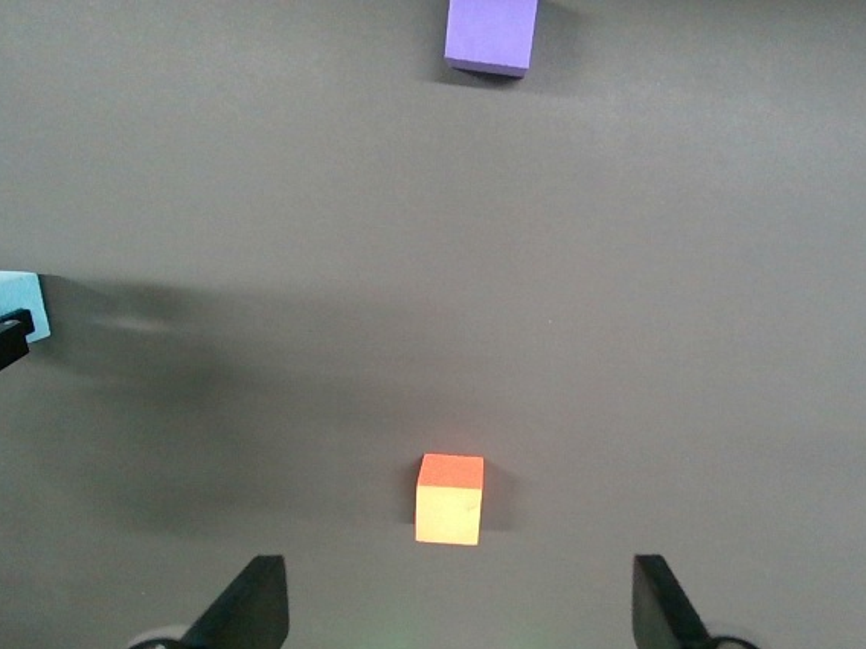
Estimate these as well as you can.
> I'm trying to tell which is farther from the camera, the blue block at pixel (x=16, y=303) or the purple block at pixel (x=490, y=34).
the blue block
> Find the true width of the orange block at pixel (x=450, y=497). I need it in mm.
approx. 62 millimetres
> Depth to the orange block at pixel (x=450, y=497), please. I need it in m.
approx. 0.548 metres
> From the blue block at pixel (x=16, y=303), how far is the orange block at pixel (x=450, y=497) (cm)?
approx. 41.3 centimetres
